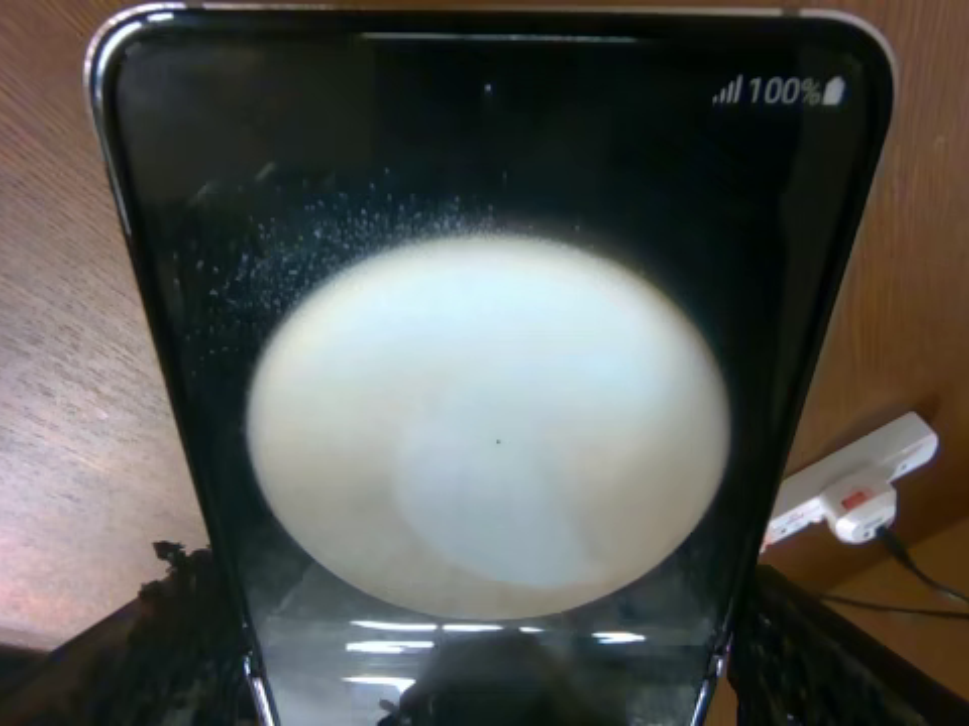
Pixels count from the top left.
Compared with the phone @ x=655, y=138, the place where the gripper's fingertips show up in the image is lower.
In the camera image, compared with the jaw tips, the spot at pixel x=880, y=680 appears lower.
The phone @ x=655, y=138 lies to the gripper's right.
